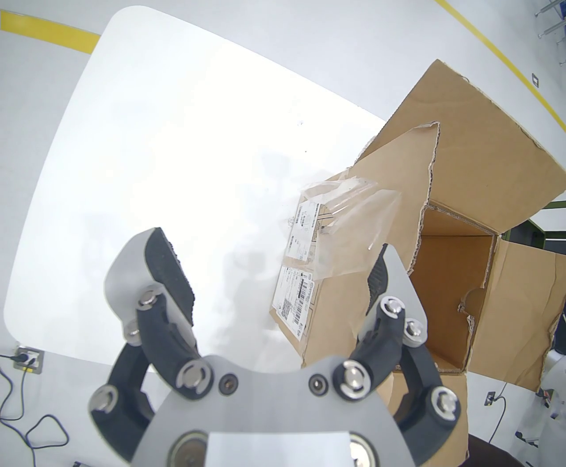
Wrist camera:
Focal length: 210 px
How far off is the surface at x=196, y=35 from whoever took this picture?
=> ~35 centimetres.
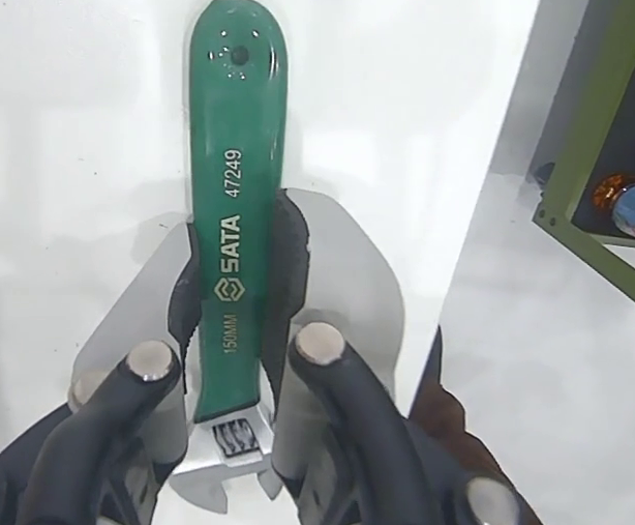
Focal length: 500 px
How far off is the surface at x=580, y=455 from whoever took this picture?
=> ~113 centimetres.
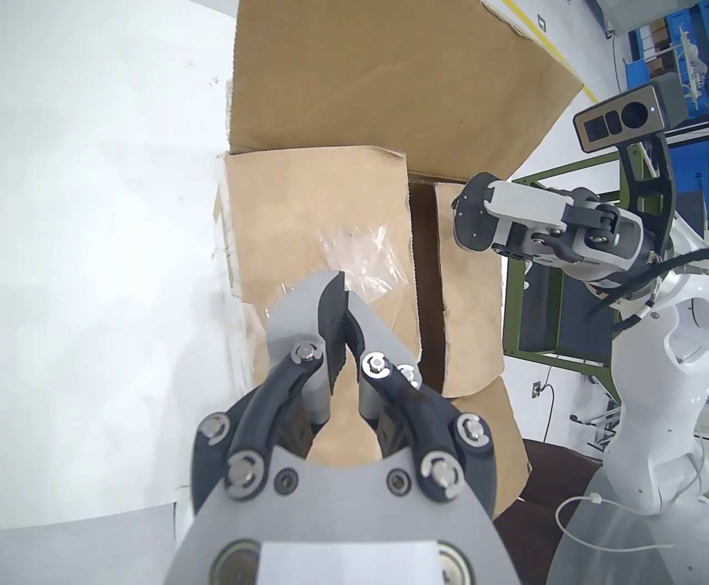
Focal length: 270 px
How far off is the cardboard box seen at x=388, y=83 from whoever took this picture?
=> ~17 centimetres.
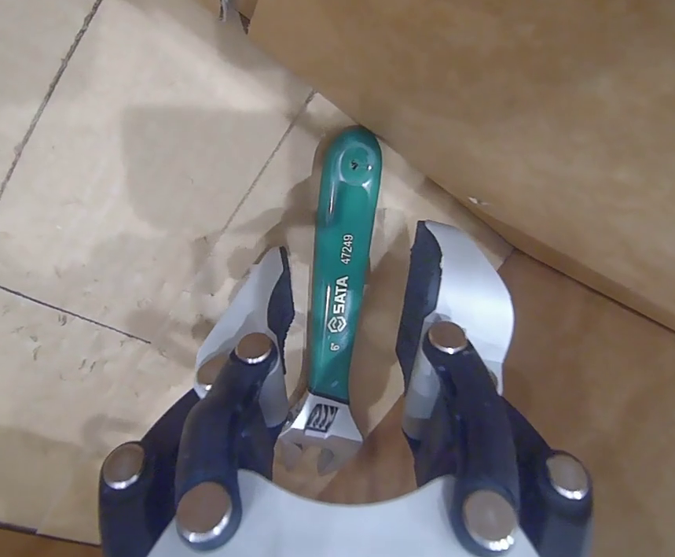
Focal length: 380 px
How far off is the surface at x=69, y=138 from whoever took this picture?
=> ~11 centimetres.
